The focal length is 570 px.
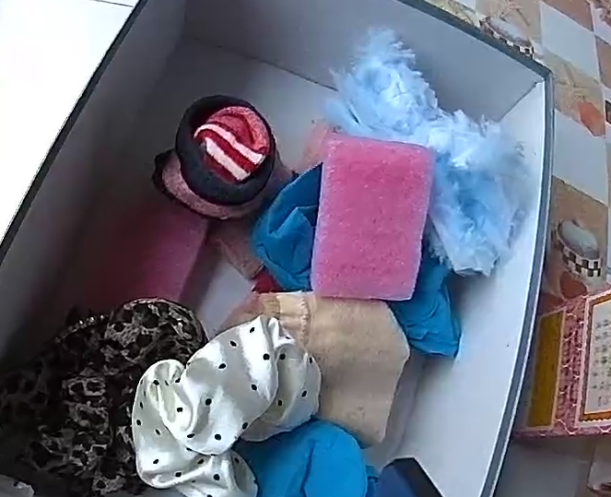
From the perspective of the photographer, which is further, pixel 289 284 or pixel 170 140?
pixel 170 140

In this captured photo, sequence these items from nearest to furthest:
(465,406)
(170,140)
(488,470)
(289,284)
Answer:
(488,470) → (465,406) → (289,284) → (170,140)

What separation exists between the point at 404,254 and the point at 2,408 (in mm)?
183

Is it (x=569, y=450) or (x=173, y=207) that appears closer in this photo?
(x=173, y=207)

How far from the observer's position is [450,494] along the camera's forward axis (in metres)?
0.217

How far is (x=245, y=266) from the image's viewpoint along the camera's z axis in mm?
286

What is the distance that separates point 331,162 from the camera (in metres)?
0.231

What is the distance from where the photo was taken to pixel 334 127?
1.056ft

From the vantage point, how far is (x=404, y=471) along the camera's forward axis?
104 mm

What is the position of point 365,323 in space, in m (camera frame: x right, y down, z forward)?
(0.027, 0.032, 0.248)

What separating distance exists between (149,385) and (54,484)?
0.076 metres

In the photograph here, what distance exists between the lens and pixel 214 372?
194mm

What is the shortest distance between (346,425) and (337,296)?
2.23 inches

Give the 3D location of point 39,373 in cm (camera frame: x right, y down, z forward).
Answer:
(-10.9, 5.1, 21.1)

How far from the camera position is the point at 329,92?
348mm

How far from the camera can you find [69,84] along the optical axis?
90.6 cm

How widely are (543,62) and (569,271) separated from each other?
0.176 metres

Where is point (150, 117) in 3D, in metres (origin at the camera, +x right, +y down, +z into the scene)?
(-0.086, -0.076, 0.310)

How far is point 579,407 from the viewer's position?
25.8 cm

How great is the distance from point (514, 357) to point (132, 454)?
0.167m

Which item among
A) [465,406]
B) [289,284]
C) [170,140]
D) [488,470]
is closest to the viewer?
[488,470]

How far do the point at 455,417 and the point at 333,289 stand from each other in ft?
0.266

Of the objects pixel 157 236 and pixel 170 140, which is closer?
pixel 157 236
